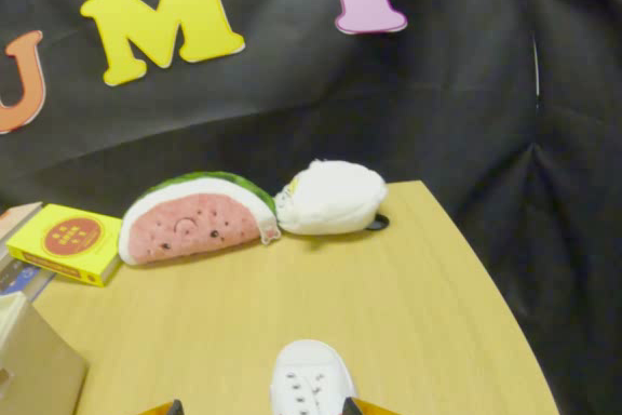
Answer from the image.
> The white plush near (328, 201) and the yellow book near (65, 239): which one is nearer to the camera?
Closer: the white plush
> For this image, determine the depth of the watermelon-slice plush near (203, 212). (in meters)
Around 0.583 meters.
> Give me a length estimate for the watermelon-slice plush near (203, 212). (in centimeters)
My estimate is 27.5 centimeters.
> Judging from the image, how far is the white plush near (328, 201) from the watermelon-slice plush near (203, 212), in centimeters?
I'd say 21.0 centimeters.
